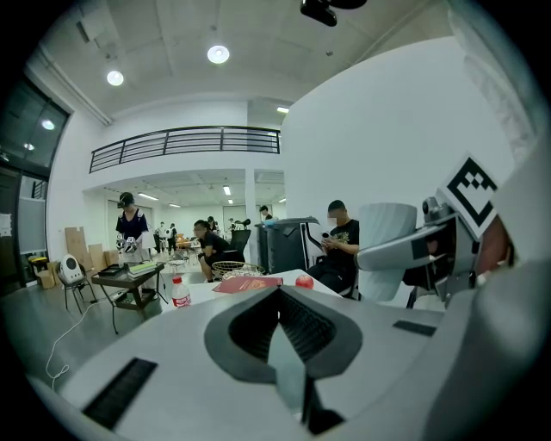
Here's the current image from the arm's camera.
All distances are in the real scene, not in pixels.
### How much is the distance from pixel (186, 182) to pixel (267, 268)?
roughly 3.52 meters

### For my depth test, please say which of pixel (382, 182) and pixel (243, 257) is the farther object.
pixel (243, 257)

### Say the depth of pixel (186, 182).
roughly 3.43 meters

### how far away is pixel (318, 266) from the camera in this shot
roughly 1.18 meters

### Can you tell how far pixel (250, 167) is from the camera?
roughly 2.94 meters

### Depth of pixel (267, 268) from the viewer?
roughly 2.14 meters

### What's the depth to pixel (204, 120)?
roughly 2.81 meters

